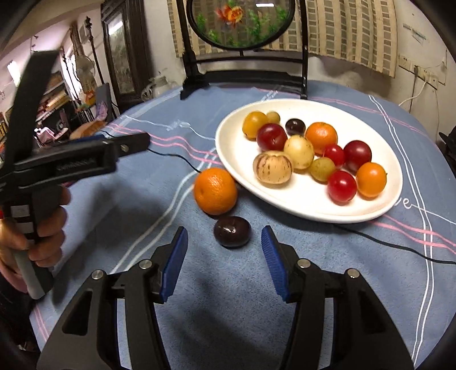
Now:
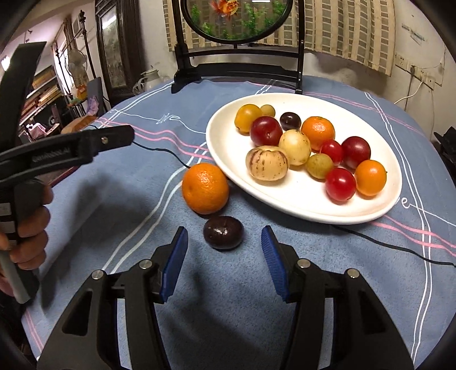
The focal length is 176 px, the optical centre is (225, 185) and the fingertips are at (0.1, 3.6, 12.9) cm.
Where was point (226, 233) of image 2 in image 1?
[234, 232]
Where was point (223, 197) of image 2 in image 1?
[232, 199]
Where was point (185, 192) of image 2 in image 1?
[197, 195]
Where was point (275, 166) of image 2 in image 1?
[280, 170]
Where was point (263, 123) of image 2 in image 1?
[269, 130]
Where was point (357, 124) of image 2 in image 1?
[360, 127]
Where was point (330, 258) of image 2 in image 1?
[331, 255]
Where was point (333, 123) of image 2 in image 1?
[336, 128]
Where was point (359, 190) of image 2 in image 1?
[360, 192]
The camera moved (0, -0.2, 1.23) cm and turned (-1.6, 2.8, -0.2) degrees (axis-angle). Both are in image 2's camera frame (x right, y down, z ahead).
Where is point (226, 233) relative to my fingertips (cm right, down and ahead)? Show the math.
In image 1: (234, 232)
Lens distortion: small
Corrected for the turn = (234, 232) rotated by (1.6, -2.8, 0.2) degrees = (225, 227)
Parallax in y = 227 - 233 = -6 px, too small to triangulate
Depth by eye ≈ 12.2 cm
Right of the camera = (x - centre x) * depth / focal length = (226 - 225) * 12.2 / 176 = 0.1 cm
Down from the camera = (y - centre y) * depth / focal length = (233 - 185) * 12.2 / 176 = 3.3 cm
Offset = (right, down, depth) - fingertips = (0.1, 3.3, 12.2) - (0.1, 3.6, 12.9) = (0.0, -0.3, -0.7) cm
Is that point where the fingertips would close? yes
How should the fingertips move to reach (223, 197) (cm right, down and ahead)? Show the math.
In image 1: (232, 199)
Lens distortion: small
Corrected for the turn = (232, 199) rotated by (1.6, -2.8, 0.2) degrees = (223, 194)
Parallax in y = 194 - 197 = -3 px, too small to triangulate
Depth by eye ≈ 14.3 cm
Right of the camera = (x - centre x) * depth / focal length = (223 - 225) * 14.3 / 176 = -0.2 cm
Down from the camera = (y - centre y) * depth / focal length = (197 - 185) * 14.3 / 176 = 1.0 cm
Offset = (right, down, depth) - fingertips = (-0.2, 1.0, 14.3) - (0.1, 3.6, 12.9) = (-0.3, -2.6, 1.4) cm
Is that point where the fingertips would close? no
